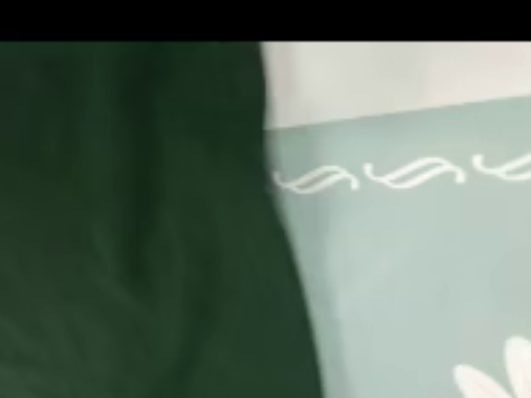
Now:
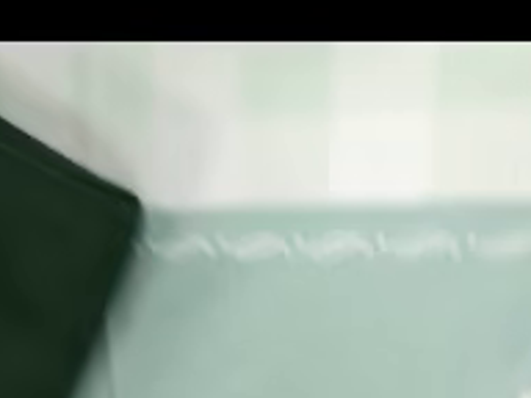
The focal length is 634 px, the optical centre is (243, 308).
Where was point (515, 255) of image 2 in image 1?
[404, 192]
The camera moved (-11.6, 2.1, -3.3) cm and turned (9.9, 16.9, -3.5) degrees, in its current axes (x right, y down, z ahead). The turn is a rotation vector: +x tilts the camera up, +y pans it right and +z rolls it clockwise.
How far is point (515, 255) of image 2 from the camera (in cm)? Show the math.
Same point in image 1: (404, 192)
Lens distortion: small
Without the rotation = (404, 192) rotated by (-9.9, -16.9, 3.5) degrees = (215, 309)
Disparity in x = 215 − 515 = -300 px
Pixels from centre = 215 − 243 = -28 px
Depth = (focal length × move right − pixels from centre × move ahead) / disparity = (634 × (-11.6) − (-28) × (-3.3)) / (-300) = (-7354.4 − 92.4) / (-300) = -7446.8 / (-300) = 24.8 cm
